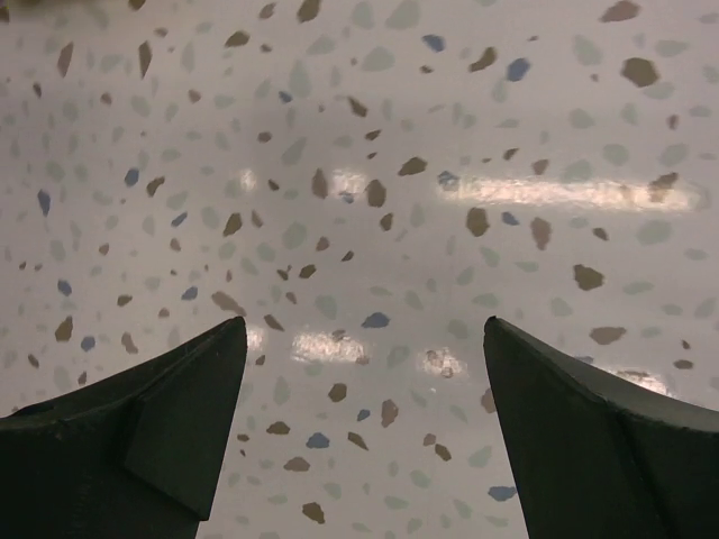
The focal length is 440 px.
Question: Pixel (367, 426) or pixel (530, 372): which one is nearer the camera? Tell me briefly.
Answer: In the depth comparison of pixel (367, 426) and pixel (530, 372), the closer one is pixel (530, 372).

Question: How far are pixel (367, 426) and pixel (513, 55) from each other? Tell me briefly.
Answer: The 3D distance between pixel (367, 426) and pixel (513, 55) comes to 10.6 in.

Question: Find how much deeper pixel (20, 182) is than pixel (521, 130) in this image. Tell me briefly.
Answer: Measured from the camera, pixel (20, 182) sits behind pixel (521, 130) by 3.5 in.

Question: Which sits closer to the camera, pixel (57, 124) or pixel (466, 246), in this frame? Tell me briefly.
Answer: In the comparison between pixel (57, 124) and pixel (466, 246), the closer to the camera is pixel (466, 246).

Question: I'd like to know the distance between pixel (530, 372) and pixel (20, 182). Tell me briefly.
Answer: The distance from pixel (530, 372) to pixel (20, 182) is 17.3 in.

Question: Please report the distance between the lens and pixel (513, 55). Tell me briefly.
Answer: The distance between the lens and pixel (513, 55) is 10.9 in.

